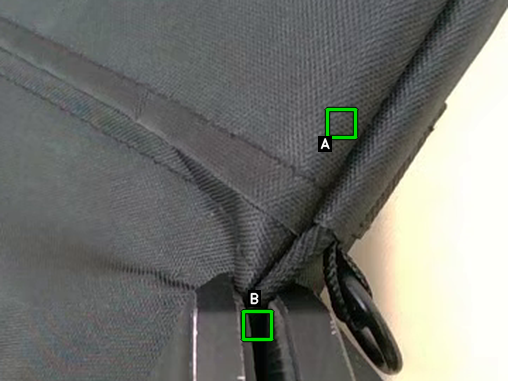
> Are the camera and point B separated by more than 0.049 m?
yes
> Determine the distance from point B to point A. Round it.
It comes to 0.04 m.
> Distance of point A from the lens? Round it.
Depth: 0.10 m.
